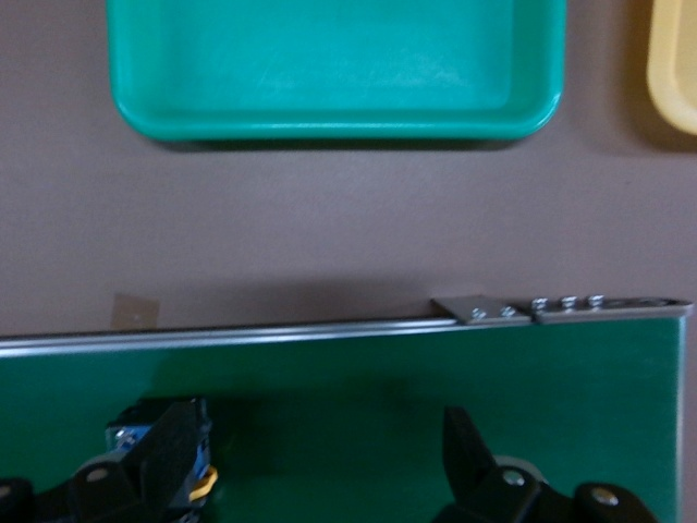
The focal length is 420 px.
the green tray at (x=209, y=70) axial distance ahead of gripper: 11 centimeters.
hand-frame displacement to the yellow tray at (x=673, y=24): Right by 19 centimeters, up by 18 centimeters, forward by 8 centimeters.
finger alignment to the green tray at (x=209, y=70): Left by 7 centimeters, up by 16 centimeters.
